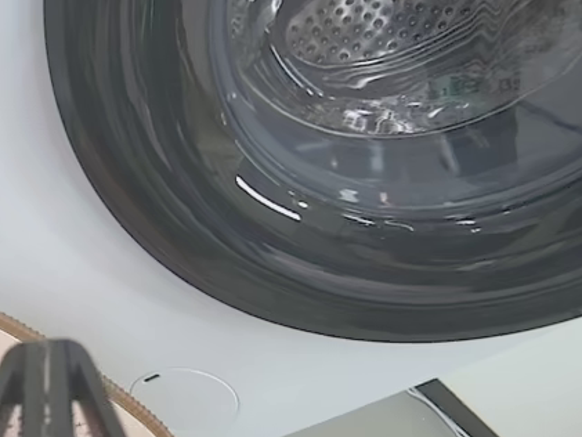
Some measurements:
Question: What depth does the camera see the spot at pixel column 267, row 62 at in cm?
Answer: 54.6 cm

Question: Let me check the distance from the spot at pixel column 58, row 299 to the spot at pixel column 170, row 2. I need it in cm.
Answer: 28.8 cm

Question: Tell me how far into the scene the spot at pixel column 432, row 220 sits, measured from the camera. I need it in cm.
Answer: 63.7 cm

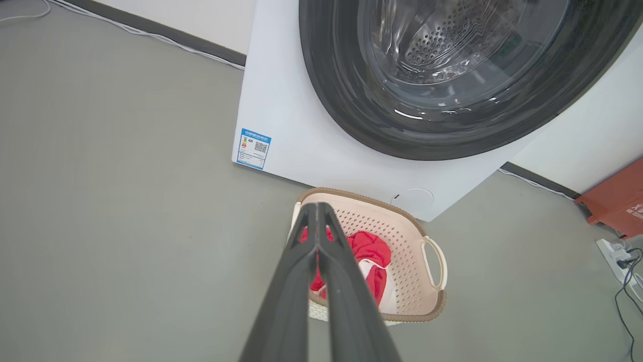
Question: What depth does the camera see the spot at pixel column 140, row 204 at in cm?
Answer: 49.0 cm

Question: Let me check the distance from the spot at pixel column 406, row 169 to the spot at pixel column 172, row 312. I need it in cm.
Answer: 57.2 cm

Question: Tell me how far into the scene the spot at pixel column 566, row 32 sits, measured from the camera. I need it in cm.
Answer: 39.8 cm

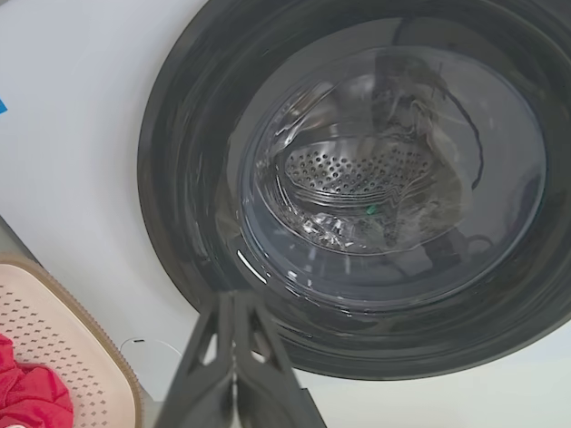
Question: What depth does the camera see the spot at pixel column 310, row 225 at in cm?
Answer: 59.2 cm

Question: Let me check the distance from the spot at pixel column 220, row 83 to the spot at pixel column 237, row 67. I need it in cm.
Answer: 2.2 cm

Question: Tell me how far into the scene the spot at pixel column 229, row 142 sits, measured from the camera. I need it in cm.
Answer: 50.1 cm

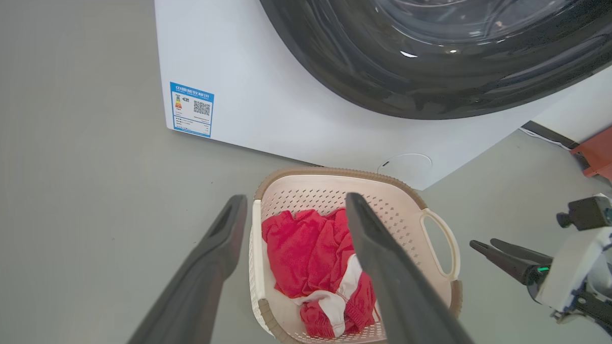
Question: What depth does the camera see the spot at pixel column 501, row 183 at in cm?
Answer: 89.7 cm

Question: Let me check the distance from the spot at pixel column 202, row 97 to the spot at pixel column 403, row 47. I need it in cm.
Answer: 29.9 cm

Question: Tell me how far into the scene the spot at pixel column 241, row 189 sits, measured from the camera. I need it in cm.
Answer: 47.3 cm

